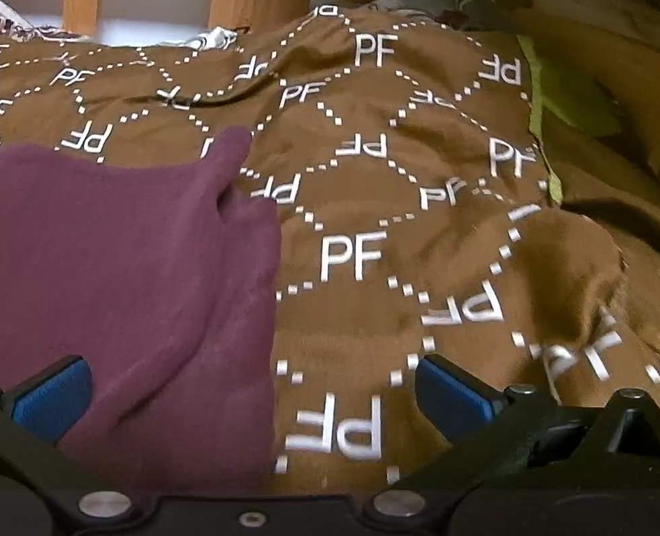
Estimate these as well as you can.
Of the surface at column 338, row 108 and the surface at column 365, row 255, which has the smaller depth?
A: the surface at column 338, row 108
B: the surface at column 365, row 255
B
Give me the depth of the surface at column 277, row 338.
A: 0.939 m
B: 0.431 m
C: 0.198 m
C
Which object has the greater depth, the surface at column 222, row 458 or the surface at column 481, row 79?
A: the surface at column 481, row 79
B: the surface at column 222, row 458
A
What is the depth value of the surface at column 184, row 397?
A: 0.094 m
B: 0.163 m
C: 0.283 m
B
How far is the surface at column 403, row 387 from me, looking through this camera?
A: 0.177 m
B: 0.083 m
A
